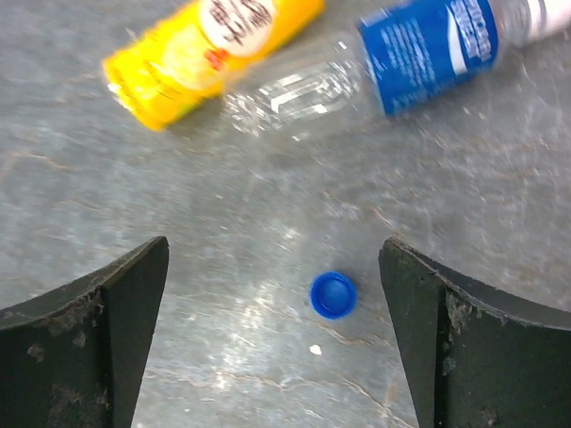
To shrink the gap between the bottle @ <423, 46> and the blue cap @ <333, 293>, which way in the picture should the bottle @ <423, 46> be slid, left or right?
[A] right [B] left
B
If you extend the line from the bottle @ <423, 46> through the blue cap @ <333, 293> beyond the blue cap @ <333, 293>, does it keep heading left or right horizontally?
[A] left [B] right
A
